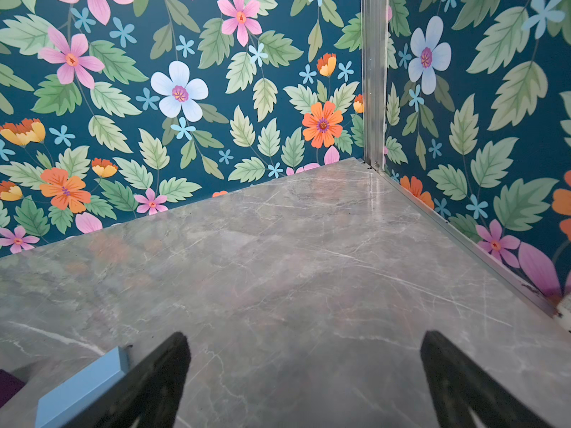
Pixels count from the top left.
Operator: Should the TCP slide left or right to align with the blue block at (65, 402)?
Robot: left
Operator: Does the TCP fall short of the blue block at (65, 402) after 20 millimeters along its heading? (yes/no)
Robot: yes
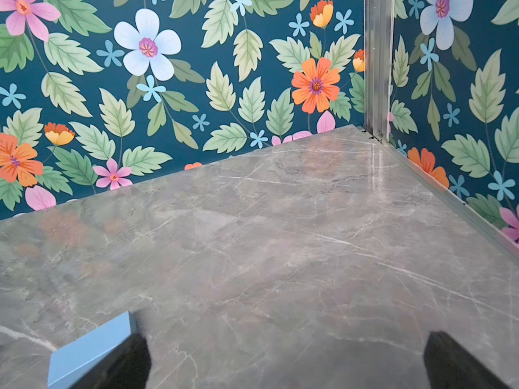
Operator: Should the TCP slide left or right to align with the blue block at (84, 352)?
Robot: left
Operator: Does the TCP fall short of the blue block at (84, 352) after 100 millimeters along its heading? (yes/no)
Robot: no
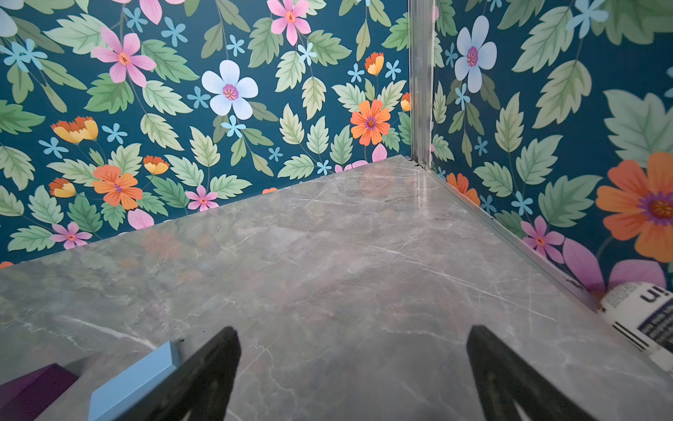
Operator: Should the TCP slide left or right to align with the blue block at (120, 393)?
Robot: left
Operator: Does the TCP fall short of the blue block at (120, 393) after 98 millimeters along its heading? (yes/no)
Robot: no
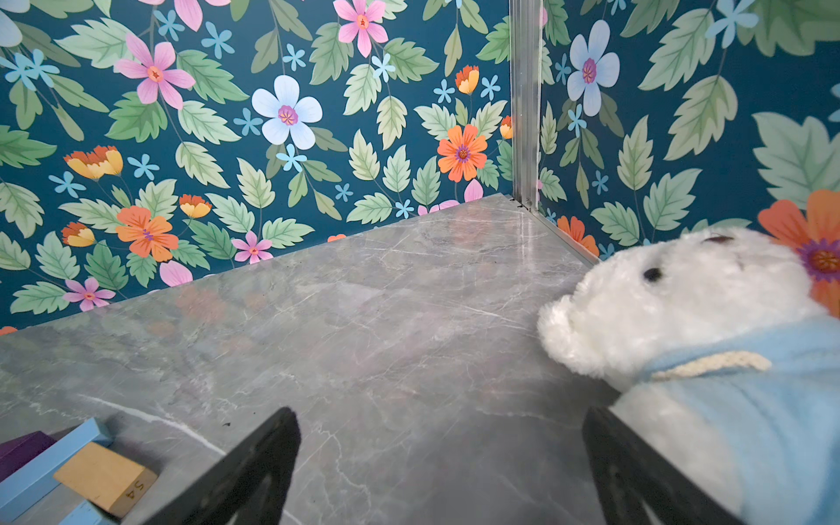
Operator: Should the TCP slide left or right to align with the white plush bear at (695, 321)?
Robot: right
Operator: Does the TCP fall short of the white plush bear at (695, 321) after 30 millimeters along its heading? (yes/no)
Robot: yes
